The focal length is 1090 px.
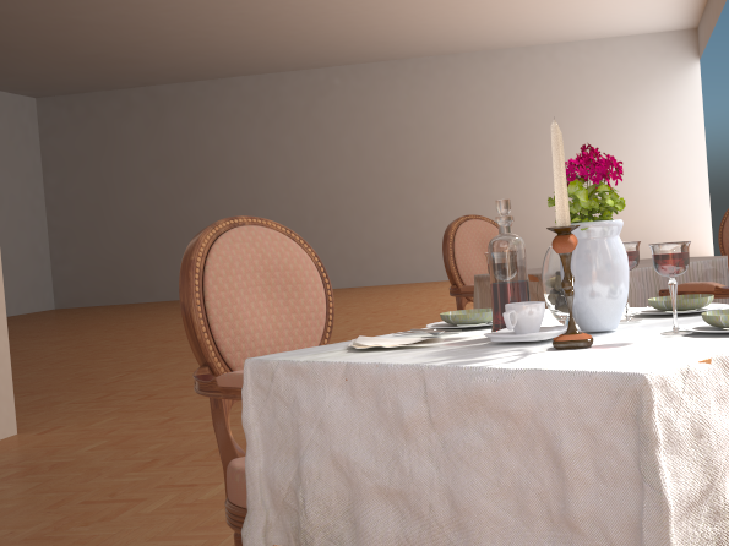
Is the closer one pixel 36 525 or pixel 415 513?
pixel 415 513

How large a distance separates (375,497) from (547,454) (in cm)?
33

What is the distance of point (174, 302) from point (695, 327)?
60.2 ft

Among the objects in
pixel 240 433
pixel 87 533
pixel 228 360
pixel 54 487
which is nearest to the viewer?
pixel 228 360

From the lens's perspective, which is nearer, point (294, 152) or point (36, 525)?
point (36, 525)

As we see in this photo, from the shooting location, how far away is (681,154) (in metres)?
18.3

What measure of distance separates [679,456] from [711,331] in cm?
31

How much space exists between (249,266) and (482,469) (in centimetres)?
109

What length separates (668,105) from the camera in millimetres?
18274

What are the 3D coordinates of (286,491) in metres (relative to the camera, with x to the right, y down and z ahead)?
(-0.12, 0.34, 1.73)

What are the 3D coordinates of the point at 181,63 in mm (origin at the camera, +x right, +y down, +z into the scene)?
(-2999, -3474, 18244)

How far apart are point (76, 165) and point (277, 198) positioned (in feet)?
13.0

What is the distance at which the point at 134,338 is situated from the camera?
11787 mm

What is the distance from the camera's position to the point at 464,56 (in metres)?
19.1

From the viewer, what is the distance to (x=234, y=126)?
66.1 ft

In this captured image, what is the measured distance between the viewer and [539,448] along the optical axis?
135cm

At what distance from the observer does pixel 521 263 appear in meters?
1.75

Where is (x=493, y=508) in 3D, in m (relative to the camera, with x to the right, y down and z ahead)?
(0.17, 0.31, 1.41)

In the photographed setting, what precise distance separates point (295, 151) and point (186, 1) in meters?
6.27

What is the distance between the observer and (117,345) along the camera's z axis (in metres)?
11.0

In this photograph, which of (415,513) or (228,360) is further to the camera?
(228,360)

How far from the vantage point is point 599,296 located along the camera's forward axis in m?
1.67

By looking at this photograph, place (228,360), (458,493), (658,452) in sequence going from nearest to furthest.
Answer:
(658,452) → (458,493) → (228,360)
